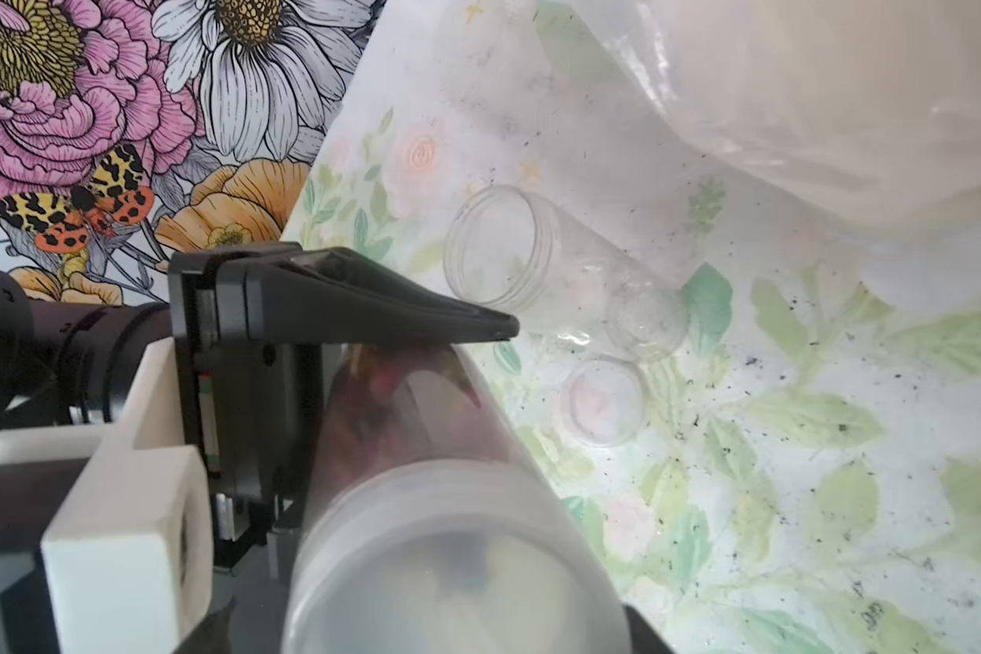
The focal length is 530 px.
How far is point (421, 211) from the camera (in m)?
0.514
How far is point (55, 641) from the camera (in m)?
0.086
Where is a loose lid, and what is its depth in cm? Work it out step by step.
Location: (601, 399)
Edges: (558, 404), (645, 400)
Span in the image = sqrt((645 - 558)^2 + (404 - 400)^2) = 87 px
Physical span ≈ 6.0 cm
Distance = focal length * physical span / span in the image = 530 * 6.0 / 87 = 36.6 cm
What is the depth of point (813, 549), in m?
0.276
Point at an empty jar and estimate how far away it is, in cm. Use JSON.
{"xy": [497, 250], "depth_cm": 22.6}
